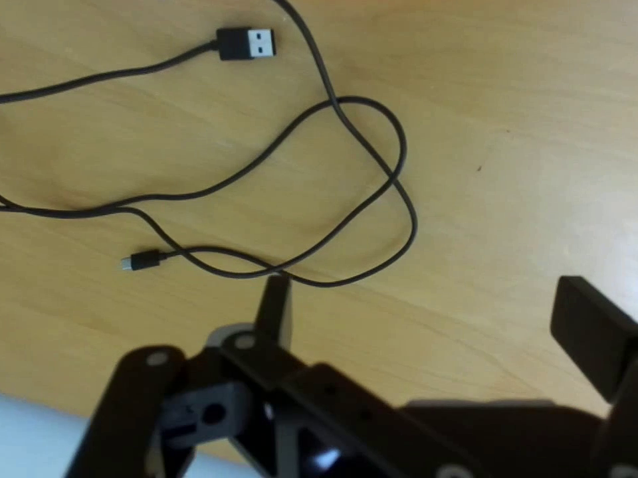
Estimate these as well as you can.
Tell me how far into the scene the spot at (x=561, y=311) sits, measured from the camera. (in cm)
Somewhere near 15.2 centimeters.
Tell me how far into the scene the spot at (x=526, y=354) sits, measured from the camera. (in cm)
Somewhere near 32.4 centimeters.
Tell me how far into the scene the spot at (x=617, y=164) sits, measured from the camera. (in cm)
Somewhere near 25.2 centimeters.
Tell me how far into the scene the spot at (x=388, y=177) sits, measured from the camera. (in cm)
Somewhere near 26.5 centimeters.
